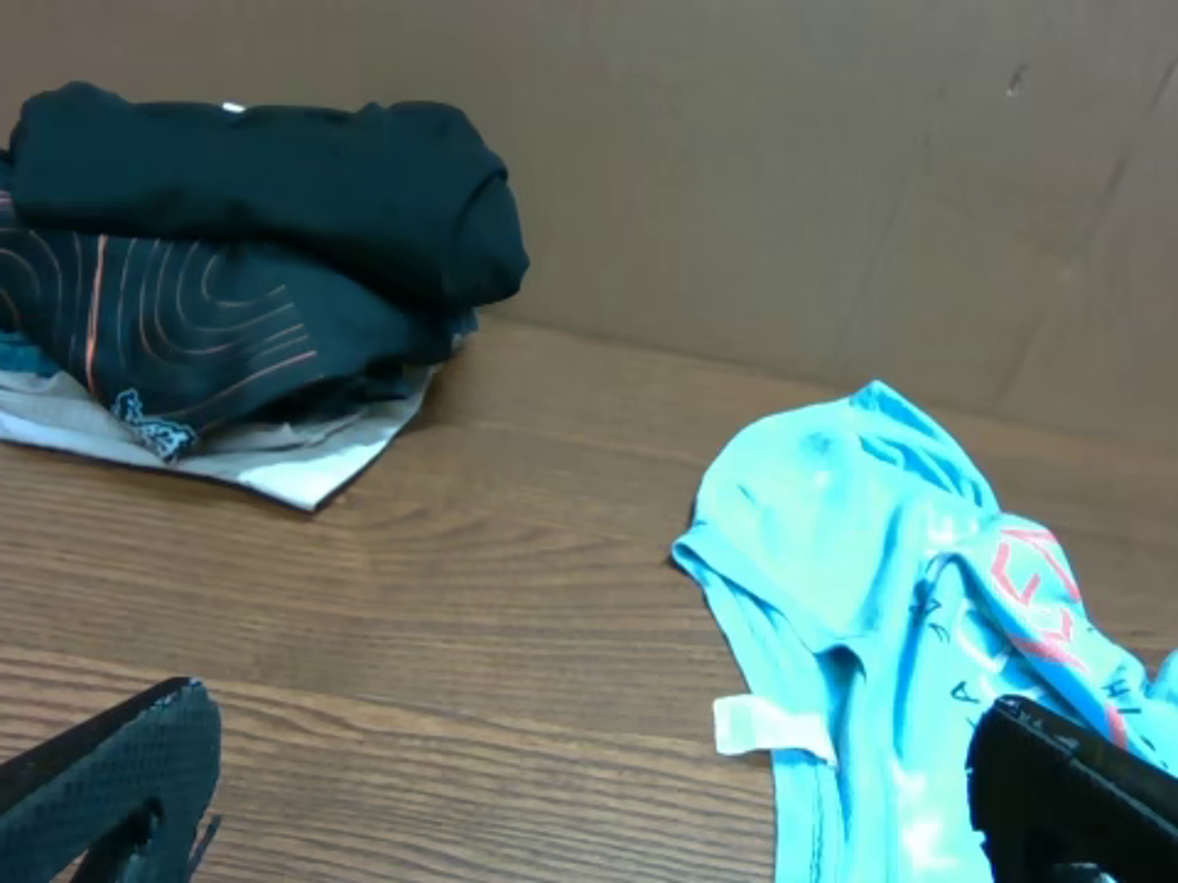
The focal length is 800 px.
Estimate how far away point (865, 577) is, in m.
0.42
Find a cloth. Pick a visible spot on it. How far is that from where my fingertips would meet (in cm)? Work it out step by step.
Where the fingertips would meet: at (593, 726), depth ≈ 9.5 cm
Cloth: at (371, 185), depth ≈ 38.6 cm
Ahead = object depth - fingertip depth = 38.6 - 9.5 = 29.1 cm
Right of the fingertips ≈ -11.0 cm
Down from the fingertips ≈ -16.0 cm
Distance = √(ahead² + right² + down²) = √(29.1² + (-11.0)² + (-16.0)²) = 35.0 cm
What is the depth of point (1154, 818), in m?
0.07
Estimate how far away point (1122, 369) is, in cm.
63.3
